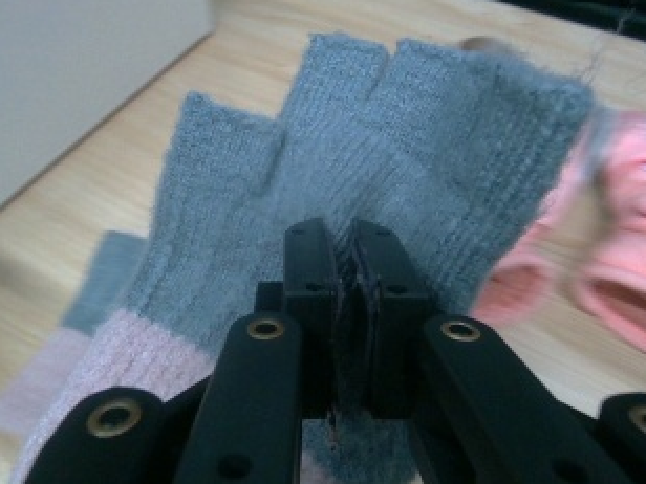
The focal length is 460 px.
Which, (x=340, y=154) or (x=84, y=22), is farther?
(x=84, y=22)

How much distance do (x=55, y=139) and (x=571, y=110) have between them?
304 mm

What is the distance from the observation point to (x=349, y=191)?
12.7 cm

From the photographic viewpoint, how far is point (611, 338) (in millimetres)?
255

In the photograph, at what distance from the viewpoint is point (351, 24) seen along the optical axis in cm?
41.1

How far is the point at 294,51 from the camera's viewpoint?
385mm

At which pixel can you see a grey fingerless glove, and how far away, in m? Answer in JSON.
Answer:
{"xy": [393, 145], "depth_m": 0.134}

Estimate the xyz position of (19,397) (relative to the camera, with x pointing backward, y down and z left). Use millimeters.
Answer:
(-215, 77, 150)

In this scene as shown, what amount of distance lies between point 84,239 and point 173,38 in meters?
0.18

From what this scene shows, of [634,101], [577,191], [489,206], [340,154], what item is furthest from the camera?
[634,101]

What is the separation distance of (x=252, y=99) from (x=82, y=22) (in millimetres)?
125

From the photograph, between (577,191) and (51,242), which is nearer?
(51,242)

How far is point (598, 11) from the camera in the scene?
1.55m

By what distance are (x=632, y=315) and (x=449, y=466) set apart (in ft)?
0.76

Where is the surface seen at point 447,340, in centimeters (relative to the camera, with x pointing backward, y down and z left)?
(-6.9, 1.5, -1.8)

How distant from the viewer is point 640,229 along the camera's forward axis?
0.24 meters

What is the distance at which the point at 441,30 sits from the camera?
1.360 ft

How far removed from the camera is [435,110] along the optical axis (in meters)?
0.13
